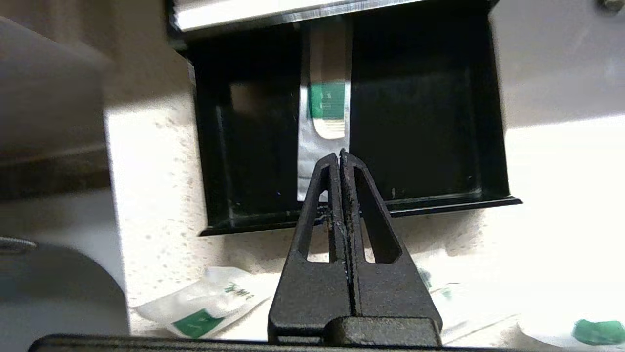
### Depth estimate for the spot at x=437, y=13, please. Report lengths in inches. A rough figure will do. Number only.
8

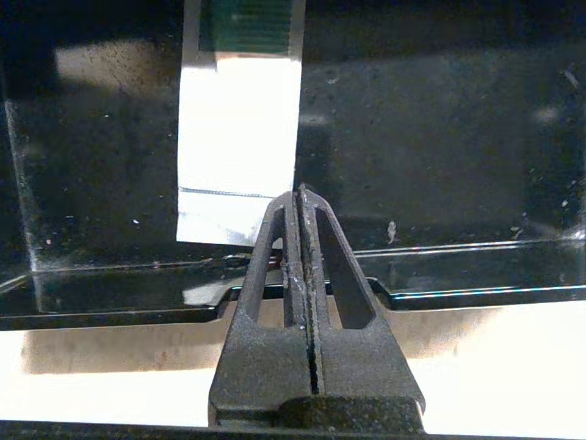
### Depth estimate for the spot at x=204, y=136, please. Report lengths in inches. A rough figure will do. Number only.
6

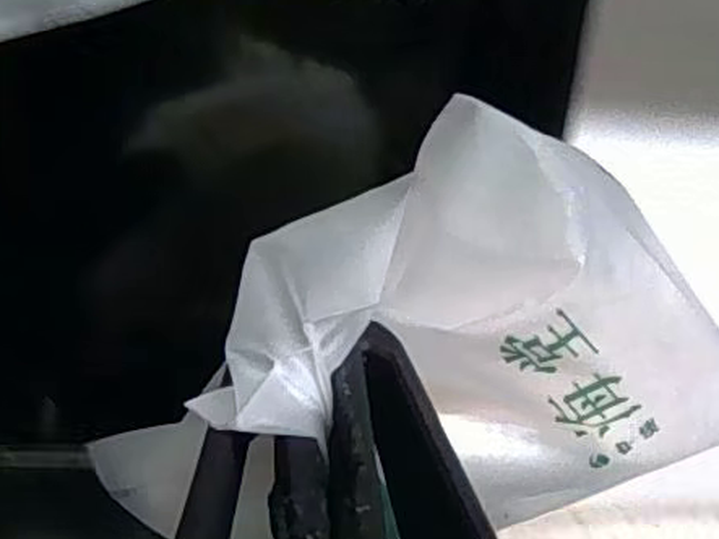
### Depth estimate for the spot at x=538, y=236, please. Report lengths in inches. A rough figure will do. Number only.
5

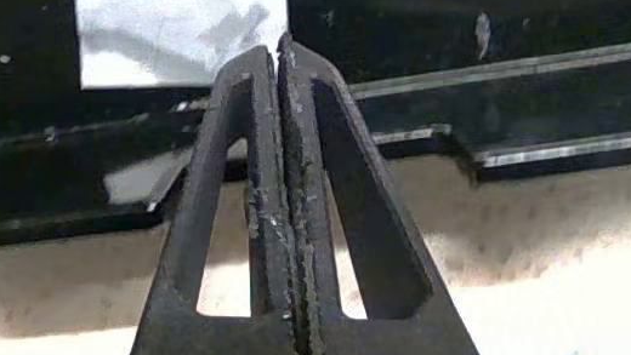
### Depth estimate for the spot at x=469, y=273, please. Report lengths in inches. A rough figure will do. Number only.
7

